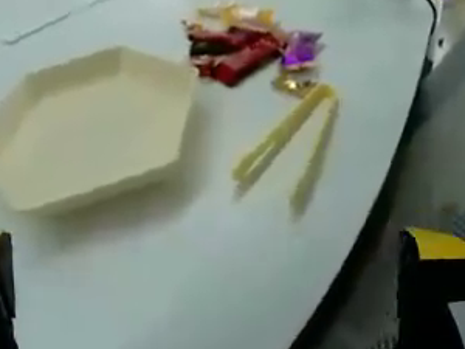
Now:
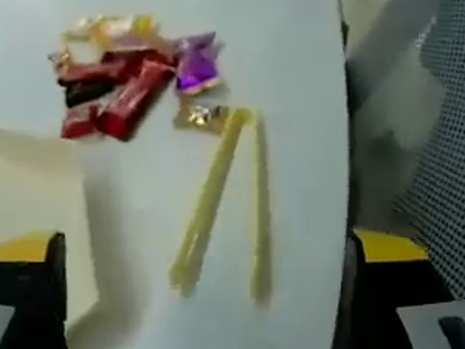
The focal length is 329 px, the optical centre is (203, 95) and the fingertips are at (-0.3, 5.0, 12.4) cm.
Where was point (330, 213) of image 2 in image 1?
[371, 172]
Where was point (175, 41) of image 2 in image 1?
[289, 32]
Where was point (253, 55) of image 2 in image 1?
[348, 57]
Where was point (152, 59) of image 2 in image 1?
[267, 40]
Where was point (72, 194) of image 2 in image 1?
[180, 107]
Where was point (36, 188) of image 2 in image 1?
[148, 100]
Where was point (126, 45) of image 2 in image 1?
[249, 25]
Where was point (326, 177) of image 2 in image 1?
[376, 149]
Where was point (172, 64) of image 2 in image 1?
[282, 46]
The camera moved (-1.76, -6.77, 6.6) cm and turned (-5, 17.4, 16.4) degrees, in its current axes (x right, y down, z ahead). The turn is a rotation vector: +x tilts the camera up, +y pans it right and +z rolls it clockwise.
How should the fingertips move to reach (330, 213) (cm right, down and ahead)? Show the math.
Same point in image 1: (371, 172)
Lens distortion: too large to triangulate
Estimated depth ≈ 19.5 cm
Right of the camera ≈ 8.4 cm
Down from the camera ≈ 7.7 cm
Offset = (right, down, depth) − fingertips = (8.4, 7.7, 19.5) − (-0.3, 5.0, 12.4) = (8.7, 2.7, 7.1) cm
Between the fingers? no
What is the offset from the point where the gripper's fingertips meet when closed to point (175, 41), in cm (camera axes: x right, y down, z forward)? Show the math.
Same point in image 1: (289, 32)
Lens distortion: small
Without the rotation = (289, 32) rotated by (5, -17.4, -16.4) degrees = (164, -4)
Parallax in y = -4 − 41 = -45 px
Pixels from centre = -4 − 95 = -99 px
Depth = (focal length × move down − pixels from centre × move ahead) ÷ parallax = (329 × (-6.77) − (-99) × 6.6) ÷ (-45) = (-2227.33 − (-653.4)) ÷ (-45) = -1573.93 ÷ (-45) = 35.0 cm
Right of the camera = (x − centre x) × depth ÷ focal length = (175 − 203) × 35.0 ÷ 329 = -3.0 cm
Down from the camera = (y − centre y) × depth ÷ focal length = (41 − 95) × 35.0 ÷ 329 = -5.7 cm
Offset = (right, down, depth) − fingertips = (-3.0, -5.7, 35.0) − (-0.3, 5.0, 12.4) = (-2.7, -10.7, 22.6) cm
Between the fingers? no
